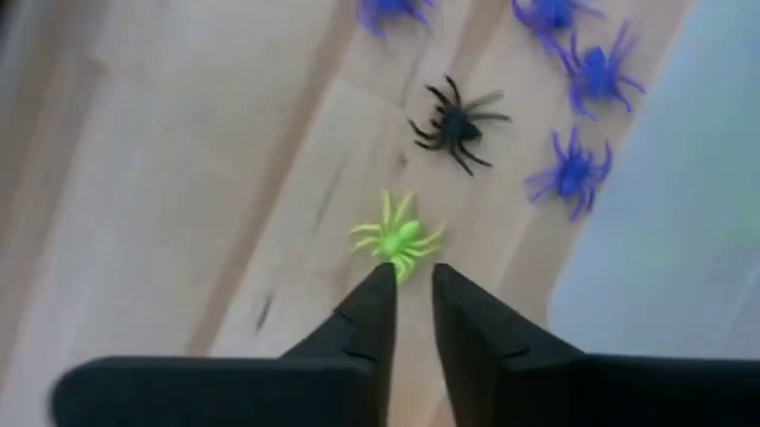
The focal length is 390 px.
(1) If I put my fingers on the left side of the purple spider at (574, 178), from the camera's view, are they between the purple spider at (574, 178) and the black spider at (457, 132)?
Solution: Yes.
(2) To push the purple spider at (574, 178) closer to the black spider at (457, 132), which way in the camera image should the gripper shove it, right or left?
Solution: Left.
